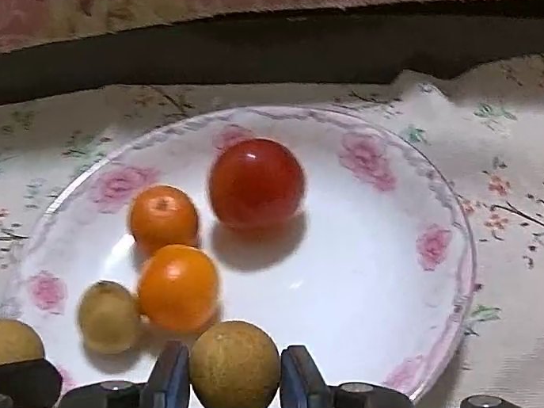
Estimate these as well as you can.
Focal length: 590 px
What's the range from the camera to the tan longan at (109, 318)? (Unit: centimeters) 21.8 centimeters
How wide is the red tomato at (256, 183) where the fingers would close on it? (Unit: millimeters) 40 millimeters
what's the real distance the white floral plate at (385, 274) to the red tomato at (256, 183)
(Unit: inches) 2.5 inches
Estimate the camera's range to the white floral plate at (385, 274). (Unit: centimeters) 22.7 centimeters
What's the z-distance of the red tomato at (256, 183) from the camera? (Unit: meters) 0.238 meters
